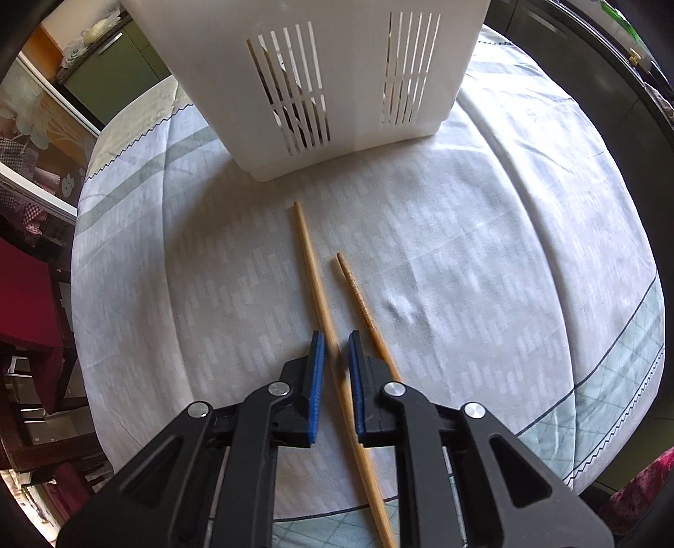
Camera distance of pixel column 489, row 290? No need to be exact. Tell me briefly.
Maybe 13 centimeters.
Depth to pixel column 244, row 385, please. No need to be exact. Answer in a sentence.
I'd say 13 centimeters.
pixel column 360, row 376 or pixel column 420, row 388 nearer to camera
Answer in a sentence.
Pixel column 360, row 376 is nearer the lens.
